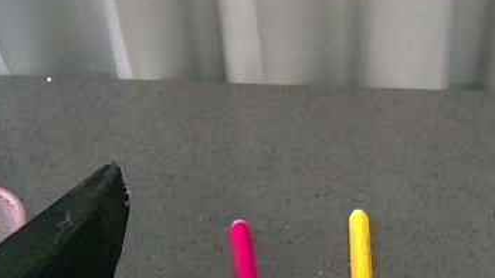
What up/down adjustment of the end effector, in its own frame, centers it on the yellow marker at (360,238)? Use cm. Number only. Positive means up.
-27.1

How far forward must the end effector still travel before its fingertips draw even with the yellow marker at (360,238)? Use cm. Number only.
23.2

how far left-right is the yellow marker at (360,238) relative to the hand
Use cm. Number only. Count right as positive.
+3.7

